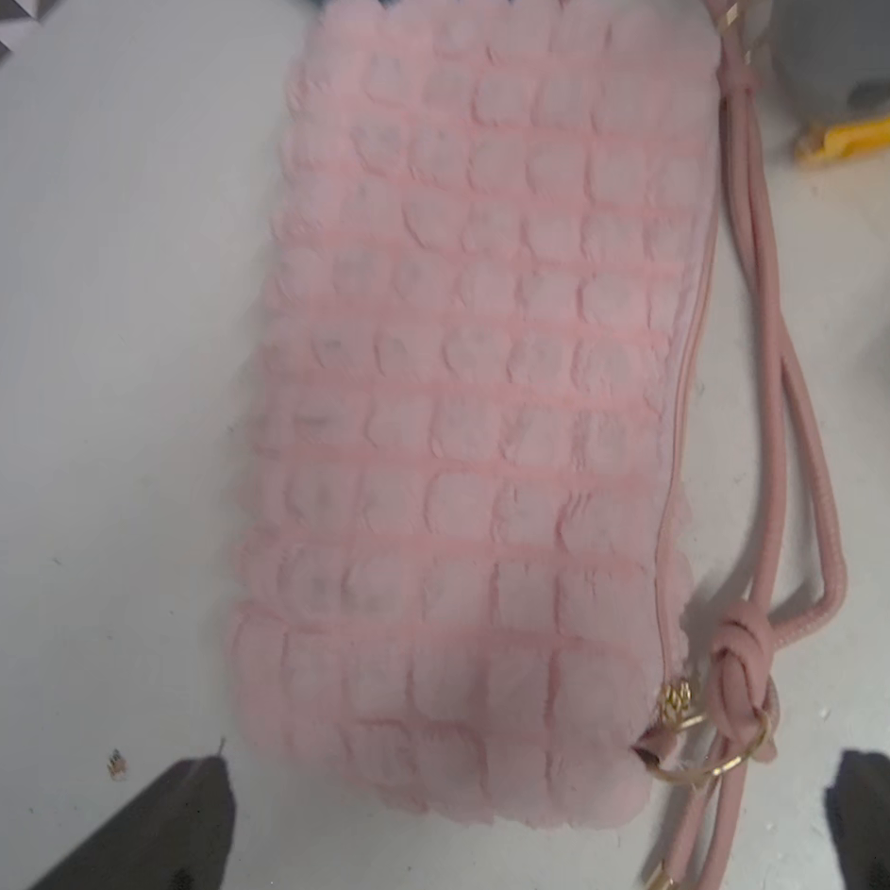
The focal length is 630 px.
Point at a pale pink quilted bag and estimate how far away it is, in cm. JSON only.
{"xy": [460, 648], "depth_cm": 21.5}
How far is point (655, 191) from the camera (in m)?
0.242
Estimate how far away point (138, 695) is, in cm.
27.1
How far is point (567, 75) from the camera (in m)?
0.256
